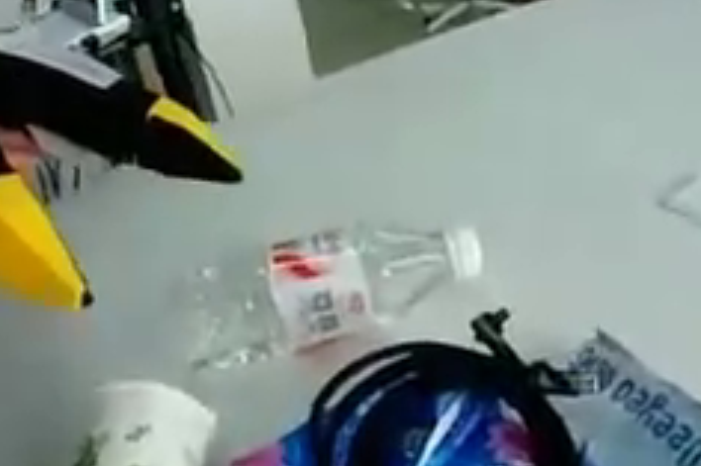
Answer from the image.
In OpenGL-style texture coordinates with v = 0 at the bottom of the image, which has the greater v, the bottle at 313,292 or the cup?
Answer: the bottle
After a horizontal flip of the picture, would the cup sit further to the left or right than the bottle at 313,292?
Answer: right
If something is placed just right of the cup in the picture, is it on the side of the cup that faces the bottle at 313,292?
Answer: yes
